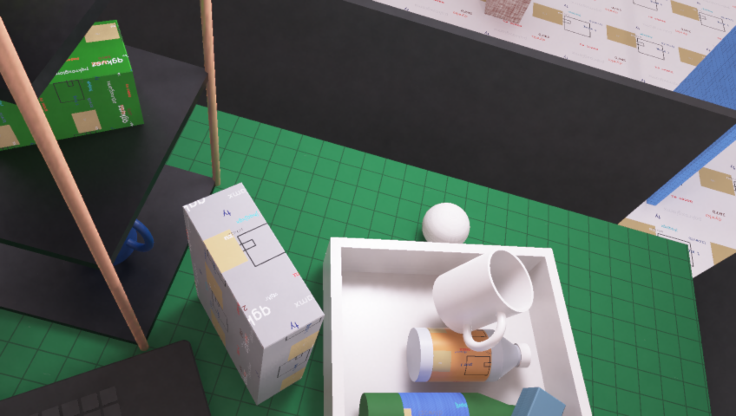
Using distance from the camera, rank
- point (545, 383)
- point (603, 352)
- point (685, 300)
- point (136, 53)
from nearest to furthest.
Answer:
point (136, 53) → point (545, 383) → point (603, 352) → point (685, 300)

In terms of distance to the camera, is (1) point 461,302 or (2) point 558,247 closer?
(1) point 461,302

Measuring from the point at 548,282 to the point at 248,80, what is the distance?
63.4 cm

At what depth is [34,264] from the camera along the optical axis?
2.183 ft

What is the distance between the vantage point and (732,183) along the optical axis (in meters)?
2.241

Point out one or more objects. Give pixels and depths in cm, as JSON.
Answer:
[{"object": "ball", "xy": [445, 224], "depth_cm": 75.0}, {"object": "mug", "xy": [479, 298], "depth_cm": 61.5}, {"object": "bottle", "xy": [457, 359], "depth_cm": 65.3}, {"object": "box", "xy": [251, 291], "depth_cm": 48.2}]

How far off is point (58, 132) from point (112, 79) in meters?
0.079

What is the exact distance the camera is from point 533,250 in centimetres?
74.0

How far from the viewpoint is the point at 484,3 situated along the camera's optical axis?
253.4cm

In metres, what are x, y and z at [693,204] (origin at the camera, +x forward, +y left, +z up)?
(2.137, -1.254, 0.012)

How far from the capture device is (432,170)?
113.0 centimetres

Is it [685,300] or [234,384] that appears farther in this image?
[685,300]

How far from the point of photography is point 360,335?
70.8cm

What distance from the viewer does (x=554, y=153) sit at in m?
1.020

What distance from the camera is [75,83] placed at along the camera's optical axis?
18.55 inches

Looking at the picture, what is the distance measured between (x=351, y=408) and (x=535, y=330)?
0.895 feet

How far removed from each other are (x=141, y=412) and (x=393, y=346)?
0.302 m

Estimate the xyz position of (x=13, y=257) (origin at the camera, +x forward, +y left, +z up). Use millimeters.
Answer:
(665, 425, -60)
